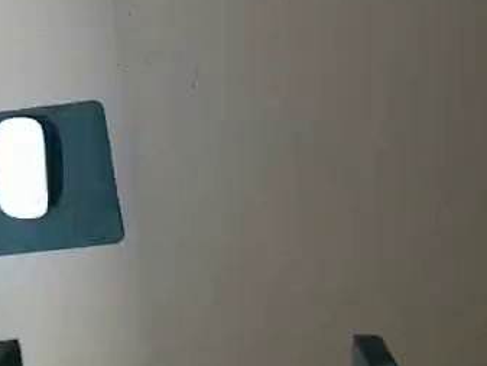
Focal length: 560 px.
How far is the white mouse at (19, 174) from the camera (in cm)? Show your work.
True span ≈ 11.2 cm
Opposite edges: (16, 117), (22, 218)
Apparent span = √((22 - 16)² + (218 - 117)²) = 101 px
Distance = focal length × true span / apparent span = 560 × 11.2 / 101 = 62.1 cm
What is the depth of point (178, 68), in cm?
60.4
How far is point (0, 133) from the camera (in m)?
0.607
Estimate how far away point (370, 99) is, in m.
0.601
